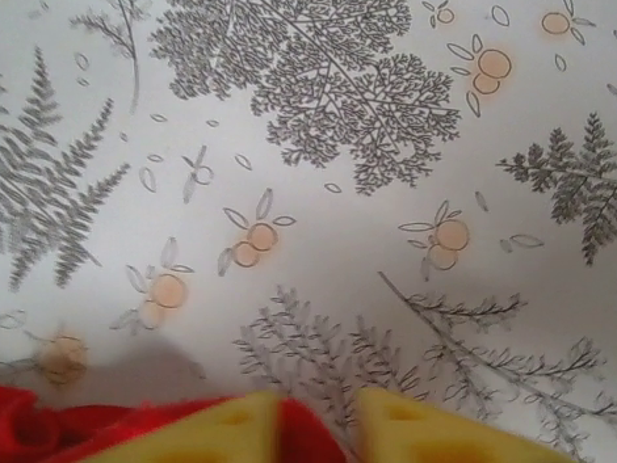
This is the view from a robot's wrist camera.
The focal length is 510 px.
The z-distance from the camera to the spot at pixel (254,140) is 17.9 centimeters.
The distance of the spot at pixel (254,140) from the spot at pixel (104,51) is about 7.5 centimeters.
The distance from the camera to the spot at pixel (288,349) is 16.3 centimeters.
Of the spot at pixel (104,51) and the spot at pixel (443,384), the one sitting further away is the spot at pixel (104,51).
